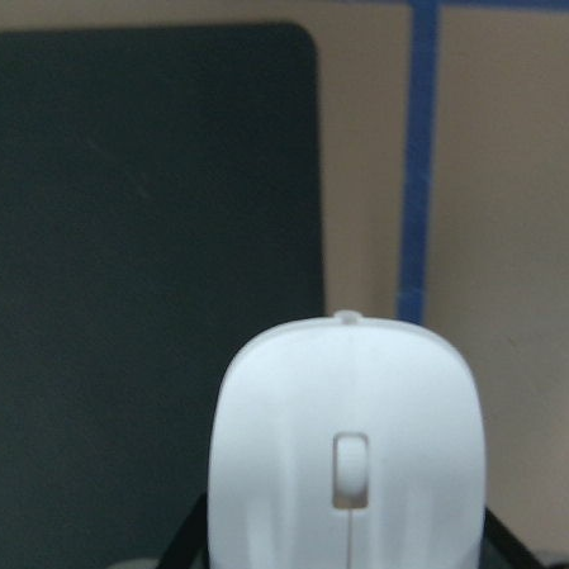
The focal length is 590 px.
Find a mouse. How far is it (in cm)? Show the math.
Location: (345, 494)
Opposite edges: (209, 459), (484, 459)
Apparent size = 484 - 209 = 275 px
Actual size ≈ 5.6 cm
Depth = focal length * actual size / apparent size = 590 * 5.6 / 275 = 12.0 cm
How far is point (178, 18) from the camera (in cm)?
19.2
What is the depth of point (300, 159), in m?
0.20
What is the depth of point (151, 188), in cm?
19.9
